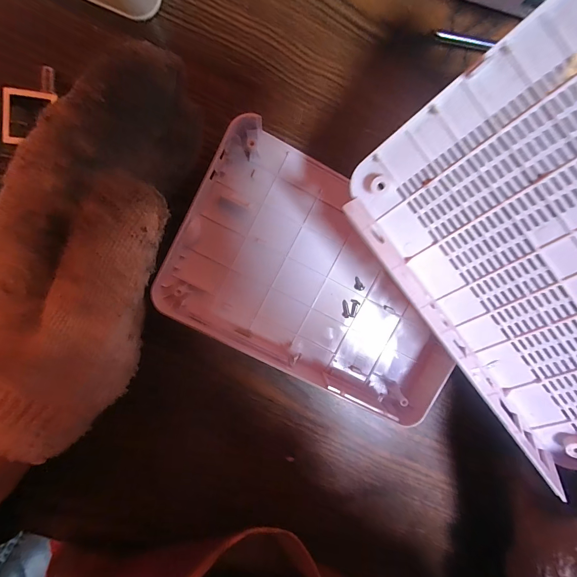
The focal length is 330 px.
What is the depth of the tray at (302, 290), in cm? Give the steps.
Edge pixels: (176, 233), (454, 368)
Actual span ≈ 19.0 cm
Span in pixels = √((454 - 176)² + (368 - 233)²) = 309 px
Distance = focal length · actual span / span in pixels = 330 · 19.0 / 309 = 20.3 cm
